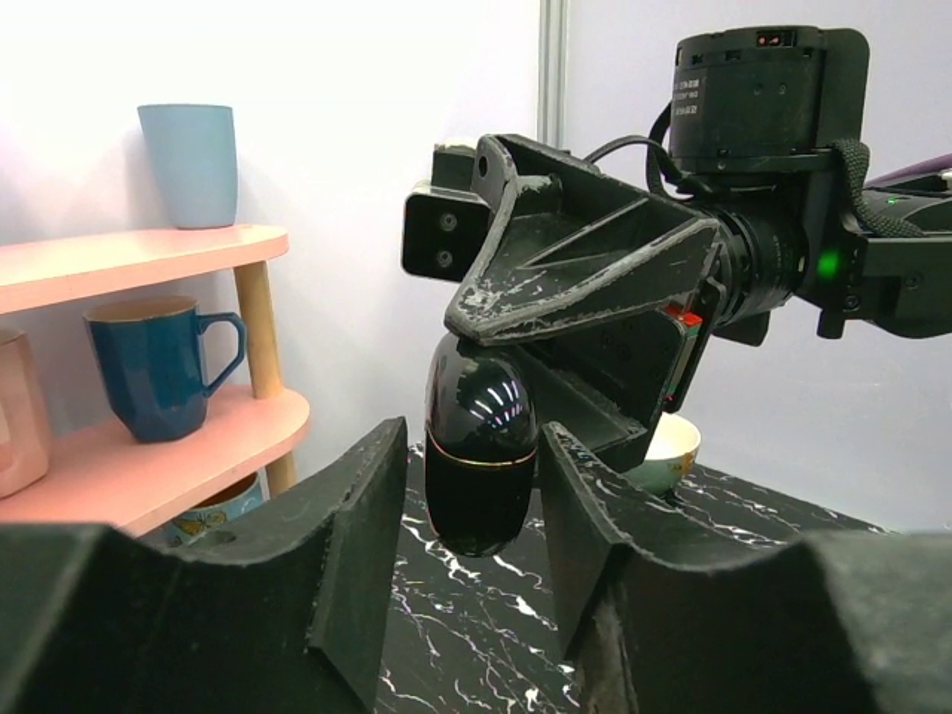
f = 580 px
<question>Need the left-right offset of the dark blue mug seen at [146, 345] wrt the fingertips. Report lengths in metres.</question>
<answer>0.258 metres left</answer>
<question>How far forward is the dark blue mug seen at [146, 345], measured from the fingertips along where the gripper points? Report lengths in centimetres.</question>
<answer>21.7 centimetres</answer>
